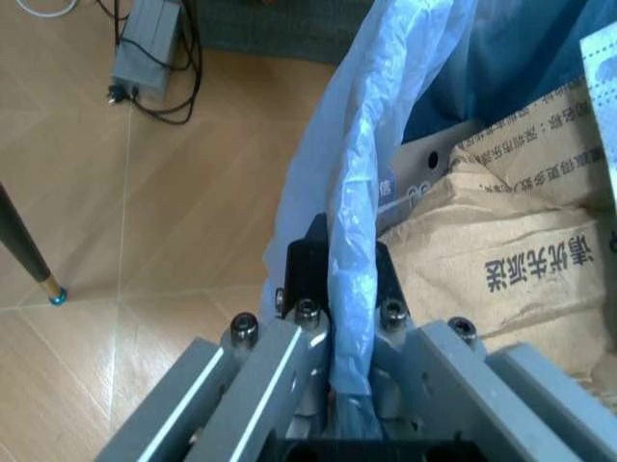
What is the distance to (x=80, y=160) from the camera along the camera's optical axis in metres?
0.807

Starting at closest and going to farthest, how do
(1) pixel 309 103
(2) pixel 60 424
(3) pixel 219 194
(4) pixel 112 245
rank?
(2) pixel 60 424
(4) pixel 112 245
(3) pixel 219 194
(1) pixel 309 103

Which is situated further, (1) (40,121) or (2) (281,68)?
(2) (281,68)

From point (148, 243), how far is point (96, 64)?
454 millimetres

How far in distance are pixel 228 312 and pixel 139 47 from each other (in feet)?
2.065

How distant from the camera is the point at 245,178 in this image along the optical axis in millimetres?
905

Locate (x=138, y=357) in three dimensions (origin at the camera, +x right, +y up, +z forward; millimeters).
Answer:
(-387, -213, 708)

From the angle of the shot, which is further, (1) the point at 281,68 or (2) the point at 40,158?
(1) the point at 281,68

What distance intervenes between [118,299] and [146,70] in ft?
1.609

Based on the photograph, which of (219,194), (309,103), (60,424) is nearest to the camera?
(60,424)

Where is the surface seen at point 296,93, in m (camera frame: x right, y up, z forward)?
(-0.036, 0.349, 1.035)

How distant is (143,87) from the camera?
0.884 m

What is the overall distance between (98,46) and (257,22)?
0.476 metres

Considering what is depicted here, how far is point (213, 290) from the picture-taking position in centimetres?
79.2

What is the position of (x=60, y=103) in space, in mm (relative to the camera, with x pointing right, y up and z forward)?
(-674, 267, 838)

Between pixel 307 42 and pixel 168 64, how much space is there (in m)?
0.442

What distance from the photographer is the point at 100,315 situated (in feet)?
2.348

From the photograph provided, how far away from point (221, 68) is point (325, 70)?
0.353m

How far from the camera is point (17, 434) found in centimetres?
62.0

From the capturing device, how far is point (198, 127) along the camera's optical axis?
3.003 ft

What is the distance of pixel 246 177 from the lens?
0.906 m

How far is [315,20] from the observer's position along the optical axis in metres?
1.002

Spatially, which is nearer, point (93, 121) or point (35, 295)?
point (35, 295)
